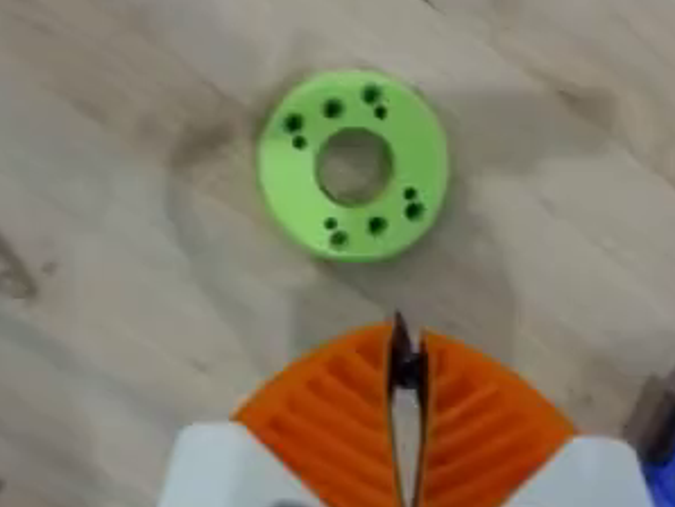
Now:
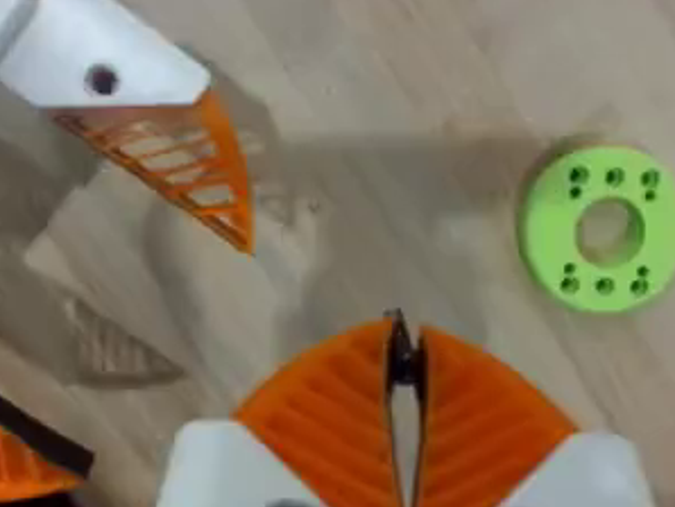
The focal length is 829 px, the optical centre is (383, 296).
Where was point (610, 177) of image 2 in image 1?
[330, 111]
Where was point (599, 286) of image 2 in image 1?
[371, 228]
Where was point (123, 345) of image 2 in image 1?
out of view
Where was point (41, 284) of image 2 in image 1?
out of view
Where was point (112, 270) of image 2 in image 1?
out of view
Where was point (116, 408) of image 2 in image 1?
out of view
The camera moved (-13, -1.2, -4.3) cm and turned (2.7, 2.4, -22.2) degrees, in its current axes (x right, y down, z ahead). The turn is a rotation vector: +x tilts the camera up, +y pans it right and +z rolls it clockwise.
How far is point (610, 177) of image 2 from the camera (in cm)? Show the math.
In image 1: (330, 111)
Lens distortion: small
Without the rotation = (330, 111) rotated by (-2.7, -2.4, 22.2) degrees = (363, 138)
Shift in x = 363 - 610 = -247 px
Pixels from centre = 363 - 383 = -20 px
Depth = (focal length · move right - pixels from centre · move ahead) / shift = (829 · (-13) - (-20) · (-4.3)) / (-247) = (-10777 - 86) / (-247) = -10863 / (-247) = 44.0 cm
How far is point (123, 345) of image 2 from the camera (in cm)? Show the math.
In image 1: out of view, so can't triangulate
Estimated depth ≈ 44.9 cm
